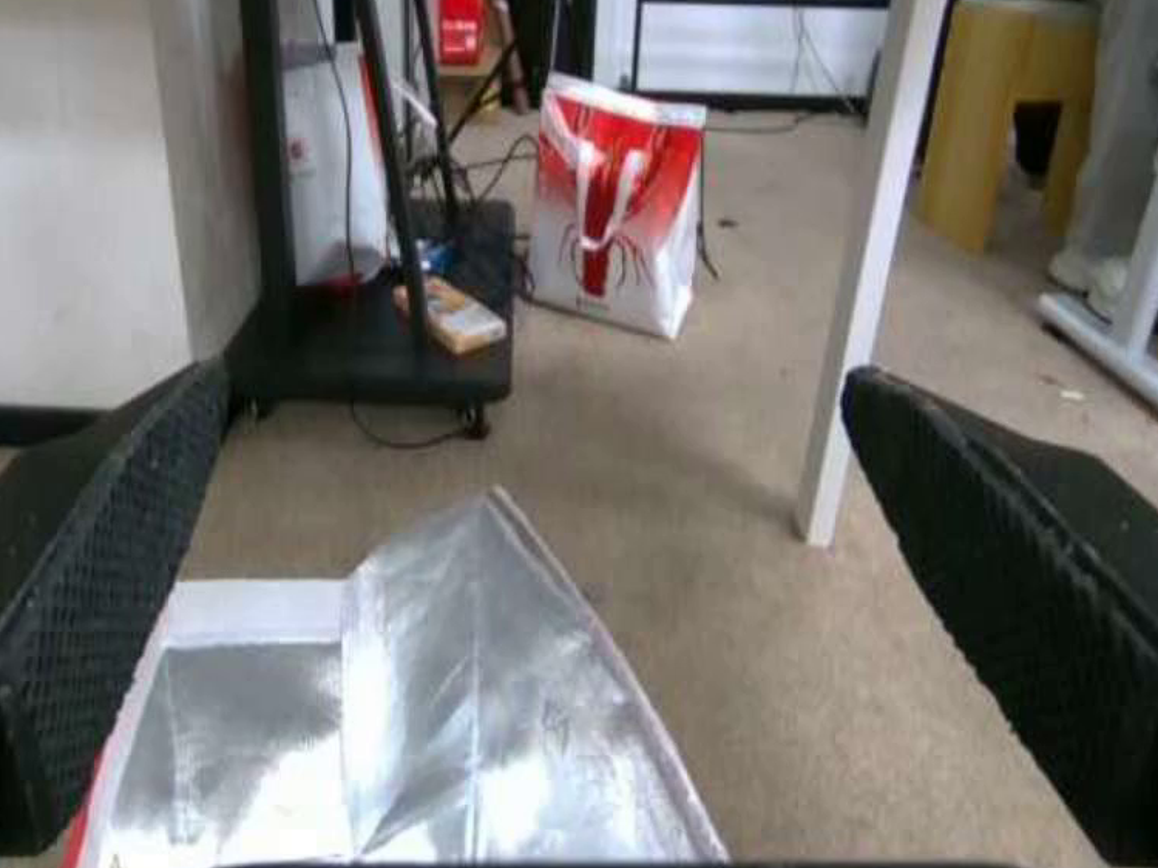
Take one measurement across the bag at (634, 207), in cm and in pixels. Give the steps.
Real span ≈ 27.8 cm
Edges: (537, 200), (698, 212)
Apparent span = sqrt((698 - 537)^2 + (212 - 200)^2) = 161 px
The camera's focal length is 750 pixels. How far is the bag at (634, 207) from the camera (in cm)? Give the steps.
Distance from the camera = focal length * real span / apparent span = 750 * 27.8 / 161 = 129.5 cm
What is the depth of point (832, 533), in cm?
86.6
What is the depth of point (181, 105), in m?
0.917
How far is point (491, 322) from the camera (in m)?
1.110
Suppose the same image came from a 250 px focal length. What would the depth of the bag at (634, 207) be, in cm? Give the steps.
Distance from the camera = focal length * real span / apparent span = 250 * 27.8 / 161 = 43.2 cm
